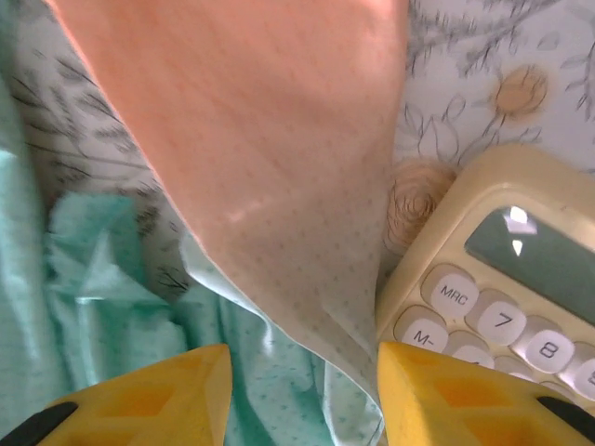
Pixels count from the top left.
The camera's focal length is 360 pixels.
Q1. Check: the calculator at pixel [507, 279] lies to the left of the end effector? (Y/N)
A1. N.

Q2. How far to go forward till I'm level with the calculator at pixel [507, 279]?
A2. 3.4 cm.

